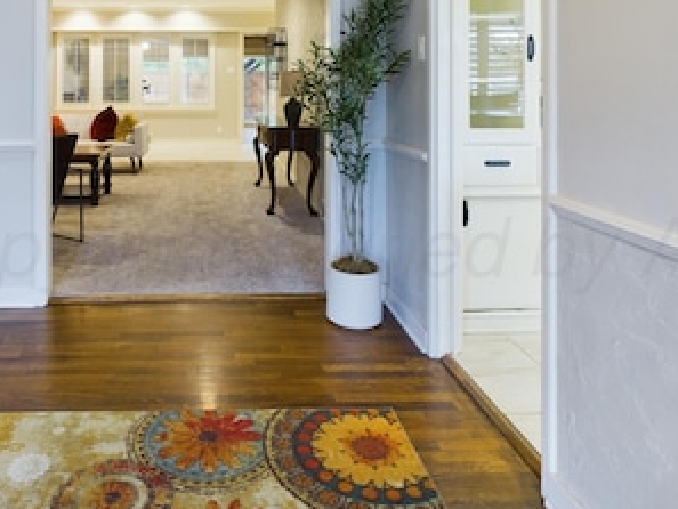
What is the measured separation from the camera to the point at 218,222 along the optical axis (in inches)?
262

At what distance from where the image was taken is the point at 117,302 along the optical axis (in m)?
4.13

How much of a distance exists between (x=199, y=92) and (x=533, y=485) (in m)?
11.5

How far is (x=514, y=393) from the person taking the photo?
10.2 feet

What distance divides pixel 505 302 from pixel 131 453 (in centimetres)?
220

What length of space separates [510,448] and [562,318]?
618 millimetres

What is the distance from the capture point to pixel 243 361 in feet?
10.9

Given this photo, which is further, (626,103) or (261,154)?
(261,154)

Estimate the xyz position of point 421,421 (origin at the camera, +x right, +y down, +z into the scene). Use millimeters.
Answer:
(272, 579, 2788)

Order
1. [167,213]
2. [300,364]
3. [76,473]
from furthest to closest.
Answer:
[167,213] → [300,364] → [76,473]

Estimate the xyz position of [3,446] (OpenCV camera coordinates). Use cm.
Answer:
(-108, 62, 238)

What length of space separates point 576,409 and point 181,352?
5.93ft

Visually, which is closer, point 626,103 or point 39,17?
point 626,103

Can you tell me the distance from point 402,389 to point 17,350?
1.68 m

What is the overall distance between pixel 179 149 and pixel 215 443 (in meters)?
10.9

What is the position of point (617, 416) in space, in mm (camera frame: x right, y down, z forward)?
(628, 374, 1917)

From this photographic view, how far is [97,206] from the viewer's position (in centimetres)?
735

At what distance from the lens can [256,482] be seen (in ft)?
7.46

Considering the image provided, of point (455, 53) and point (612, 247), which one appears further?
point (455, 53)

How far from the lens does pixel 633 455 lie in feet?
6.06

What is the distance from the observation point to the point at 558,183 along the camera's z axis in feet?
7.29

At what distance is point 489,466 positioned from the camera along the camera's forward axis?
248 cm

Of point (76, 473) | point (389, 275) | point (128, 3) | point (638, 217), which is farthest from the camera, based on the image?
point (128, 3)
